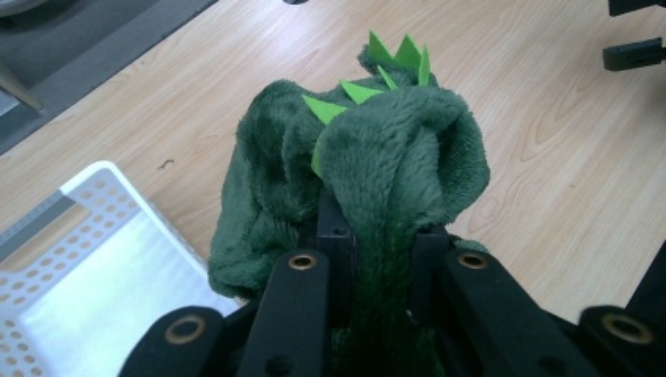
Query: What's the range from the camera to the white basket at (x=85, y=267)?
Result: 0.34 m.
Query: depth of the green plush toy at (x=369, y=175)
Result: 0.08 m.
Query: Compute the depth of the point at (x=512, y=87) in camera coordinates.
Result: 0.38 m.
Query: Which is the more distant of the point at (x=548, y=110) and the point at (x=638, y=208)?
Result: The point at (x=548, y=110).
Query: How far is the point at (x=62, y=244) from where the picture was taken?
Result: 0.31 m.
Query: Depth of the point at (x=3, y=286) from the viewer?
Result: 0.29 m.
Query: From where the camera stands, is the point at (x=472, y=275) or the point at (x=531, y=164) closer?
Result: The point at (x=472, y=275).
